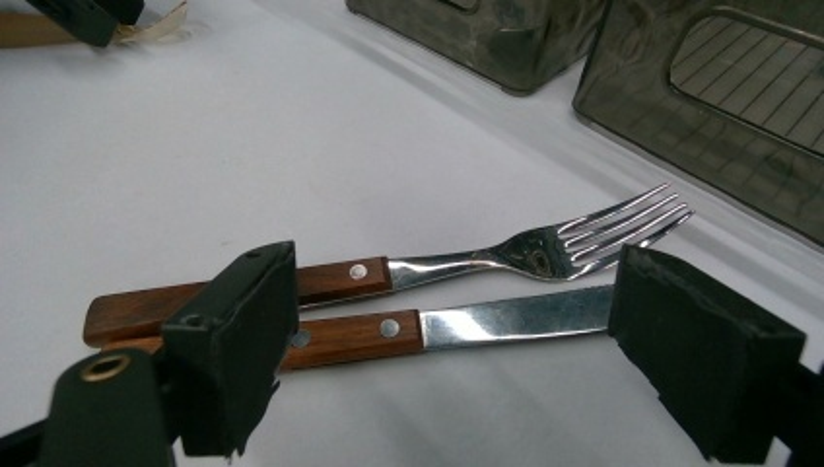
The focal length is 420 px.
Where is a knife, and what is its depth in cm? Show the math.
Location: (358, 337)
Edge pixels: (444, 310), (449, 346)
Apparent span = √((449 - 444)² + (346 - 310)²) = 36 px
Physical span ≈ 1.2 cm
Depth = focal length · physical span / apparent span = 420 · 1.2 / 36 = 14.0 cm
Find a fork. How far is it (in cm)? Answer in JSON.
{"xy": [562, 251], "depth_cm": 15.3}
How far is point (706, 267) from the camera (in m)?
0.152
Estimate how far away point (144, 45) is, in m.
0.258
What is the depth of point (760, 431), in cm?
6.4
